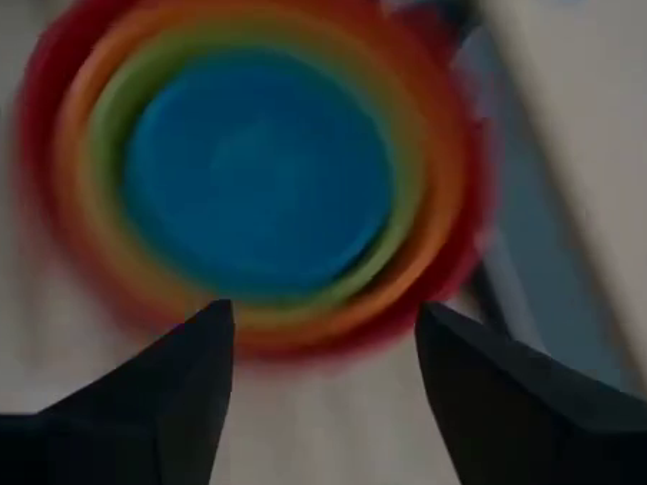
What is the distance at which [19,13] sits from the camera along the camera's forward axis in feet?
1.165

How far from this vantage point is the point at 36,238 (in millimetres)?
296

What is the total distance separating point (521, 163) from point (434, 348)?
0.370 metres

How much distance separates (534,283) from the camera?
388 mm

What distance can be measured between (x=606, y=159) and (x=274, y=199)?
1.050 ft

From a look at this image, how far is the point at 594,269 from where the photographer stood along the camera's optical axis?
38.5 cm

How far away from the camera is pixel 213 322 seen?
89 millimetres

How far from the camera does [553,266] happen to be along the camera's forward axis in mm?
398

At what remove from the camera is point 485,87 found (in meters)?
0.441

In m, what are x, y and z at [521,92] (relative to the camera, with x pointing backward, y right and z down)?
(-0.438, 0.179, -0.137)

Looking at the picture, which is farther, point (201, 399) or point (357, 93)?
point (357, 93)

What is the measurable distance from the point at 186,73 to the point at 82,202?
0.329 ft

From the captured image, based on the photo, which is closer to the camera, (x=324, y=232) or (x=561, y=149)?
(x=324, y=232)

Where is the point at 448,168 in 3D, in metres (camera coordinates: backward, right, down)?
(-0.279, 0.072, -0.044)

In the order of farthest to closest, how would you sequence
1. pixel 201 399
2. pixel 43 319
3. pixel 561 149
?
pixel 561 149 > pixel 43 319 > pixel 201 399

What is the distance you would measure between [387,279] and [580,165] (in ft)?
0.848

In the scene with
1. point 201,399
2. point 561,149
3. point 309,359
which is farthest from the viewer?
point 561,149

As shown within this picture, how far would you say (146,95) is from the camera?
0.860 ft

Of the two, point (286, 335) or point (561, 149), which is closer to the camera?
point (286, 335)

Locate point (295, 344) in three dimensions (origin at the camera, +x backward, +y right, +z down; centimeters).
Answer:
(-22.7, -1.4, 5.0)

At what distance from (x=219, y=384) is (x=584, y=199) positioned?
39.4 centimetres

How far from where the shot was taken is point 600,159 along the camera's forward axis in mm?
423

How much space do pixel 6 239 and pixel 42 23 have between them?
0.191 m
